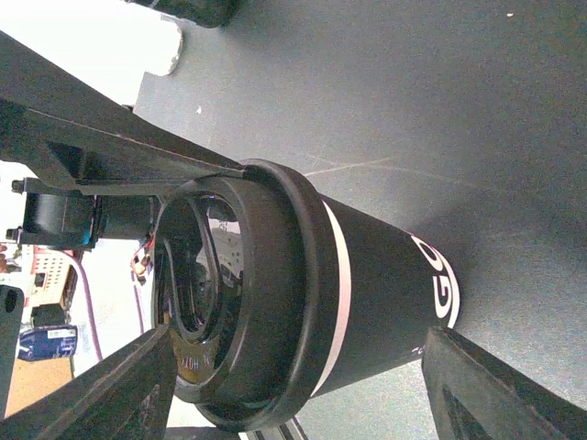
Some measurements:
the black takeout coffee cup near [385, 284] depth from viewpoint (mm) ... 116
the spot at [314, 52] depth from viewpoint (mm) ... 268
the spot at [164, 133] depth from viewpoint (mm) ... 106
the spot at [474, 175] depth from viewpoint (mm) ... 171
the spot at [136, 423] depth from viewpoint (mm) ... 80
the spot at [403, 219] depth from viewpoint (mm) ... 198
